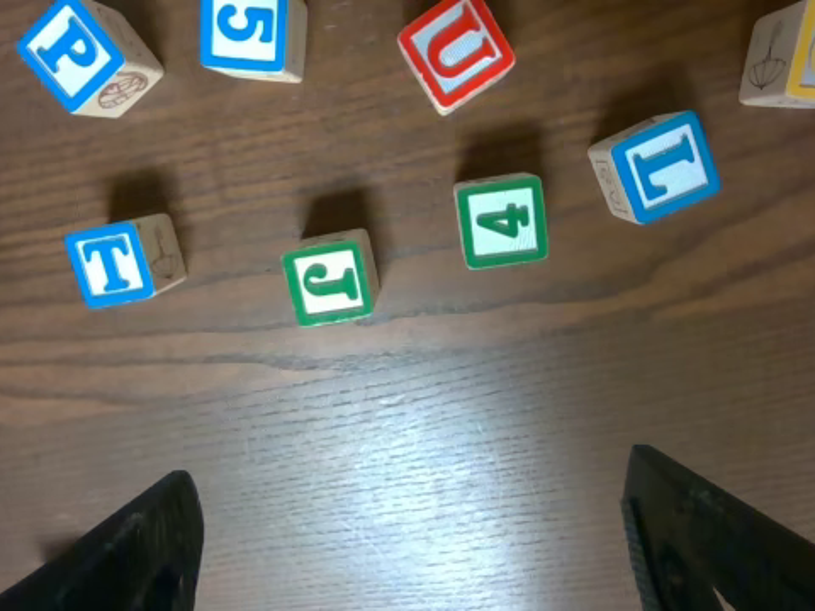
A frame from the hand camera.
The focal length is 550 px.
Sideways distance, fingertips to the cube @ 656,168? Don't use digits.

Right: nine centimetres

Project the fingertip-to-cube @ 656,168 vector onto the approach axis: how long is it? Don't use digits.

Twelve centimetres

